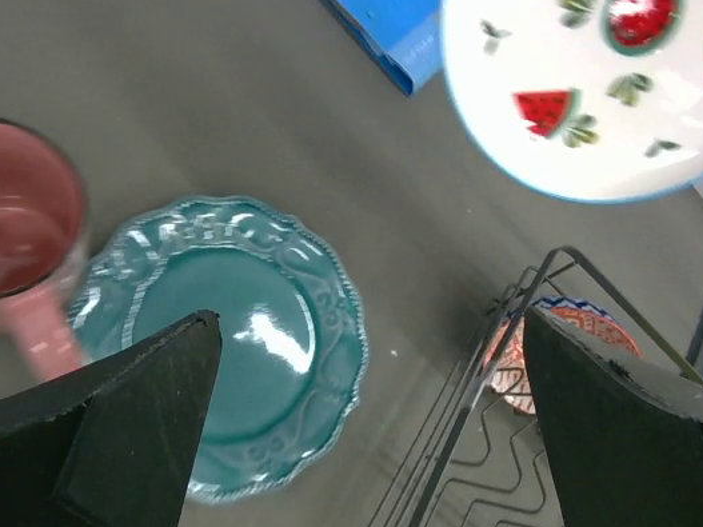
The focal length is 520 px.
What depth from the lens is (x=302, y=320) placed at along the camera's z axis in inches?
15.78

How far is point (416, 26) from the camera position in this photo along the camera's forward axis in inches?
20.58

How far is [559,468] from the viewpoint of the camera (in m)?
0.119

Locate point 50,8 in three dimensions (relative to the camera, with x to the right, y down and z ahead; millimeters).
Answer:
(-221, -187, 380)

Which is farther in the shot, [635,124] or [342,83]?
[342,83]

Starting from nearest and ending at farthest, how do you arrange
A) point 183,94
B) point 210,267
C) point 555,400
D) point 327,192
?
point 555,400
point 210,267
point 183,94
point 327,192

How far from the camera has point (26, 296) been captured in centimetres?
23.3

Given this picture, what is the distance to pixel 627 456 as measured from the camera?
0.087m

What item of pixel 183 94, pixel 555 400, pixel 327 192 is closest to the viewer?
pixel 555 400

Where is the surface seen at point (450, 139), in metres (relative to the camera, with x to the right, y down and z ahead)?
(0.101, -0.126, 0.526)

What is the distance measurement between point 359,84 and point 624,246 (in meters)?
0.373

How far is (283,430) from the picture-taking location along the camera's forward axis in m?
0.369

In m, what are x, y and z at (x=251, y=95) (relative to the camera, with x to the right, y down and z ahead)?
(-0.084, -0.141, 0.437)

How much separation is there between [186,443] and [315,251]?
28.4 centimetres

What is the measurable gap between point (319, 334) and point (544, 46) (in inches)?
9.90

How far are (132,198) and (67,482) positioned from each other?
1.071 ft

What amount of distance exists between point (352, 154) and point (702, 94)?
0.897 feet

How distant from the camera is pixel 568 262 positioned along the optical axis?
56.2cm

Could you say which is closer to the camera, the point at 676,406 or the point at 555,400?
the point at 676,406

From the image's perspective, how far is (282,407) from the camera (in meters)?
0.377

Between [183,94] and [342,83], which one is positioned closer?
[183,94]

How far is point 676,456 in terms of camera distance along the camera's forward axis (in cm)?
7.2

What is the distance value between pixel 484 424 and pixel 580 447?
375mm
